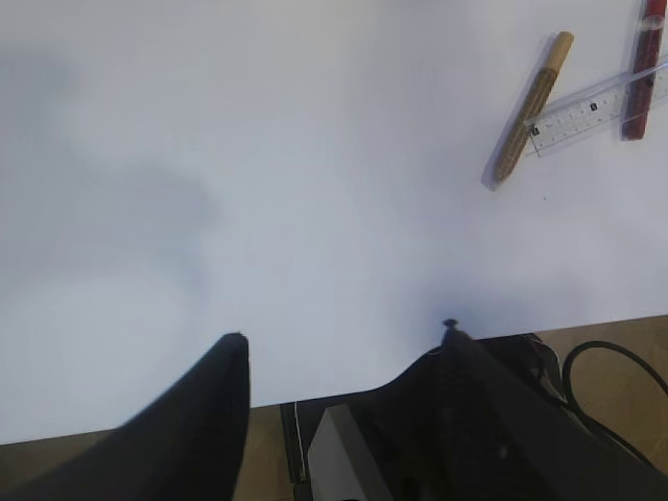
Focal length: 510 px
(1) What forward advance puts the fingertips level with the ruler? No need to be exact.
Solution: About 30 cm.
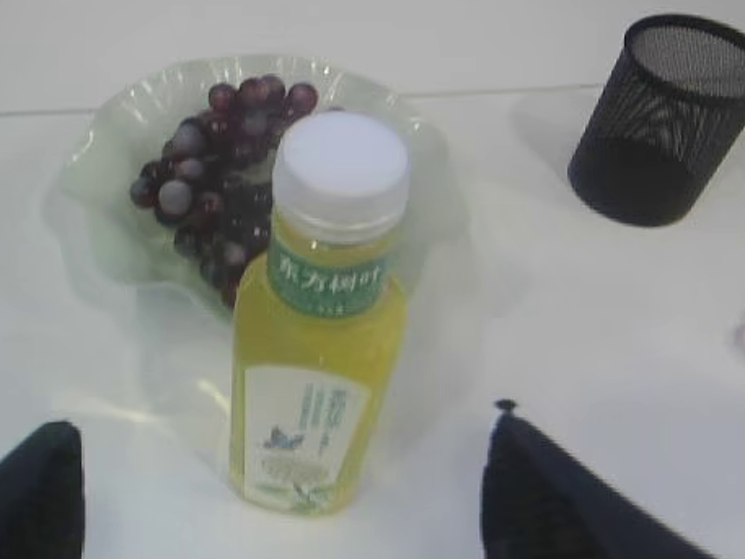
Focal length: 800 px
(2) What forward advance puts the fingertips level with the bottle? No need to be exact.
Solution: About 14 cm.
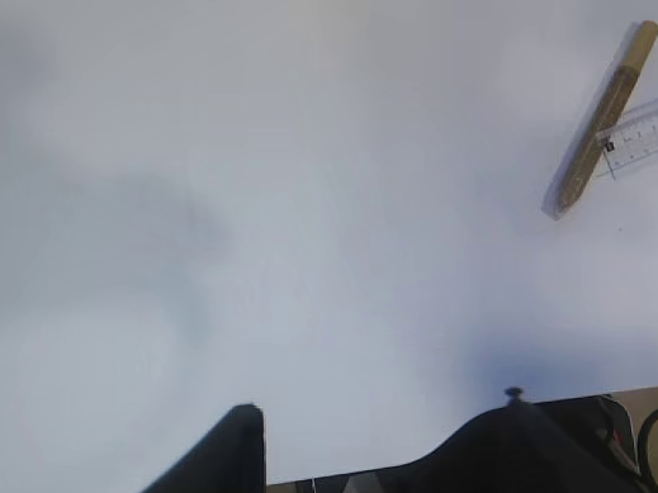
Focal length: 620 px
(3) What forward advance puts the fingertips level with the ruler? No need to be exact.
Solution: About 29 cm.
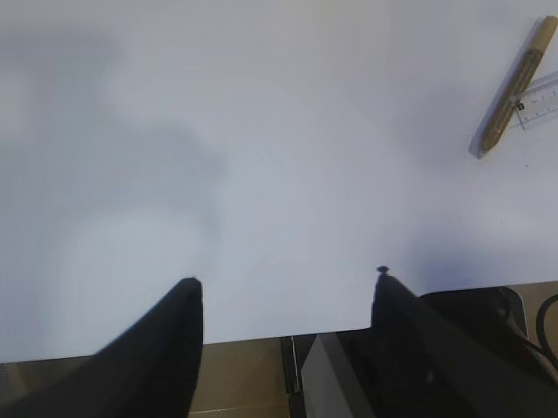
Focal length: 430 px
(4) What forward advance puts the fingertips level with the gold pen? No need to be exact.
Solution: About 27 cm.
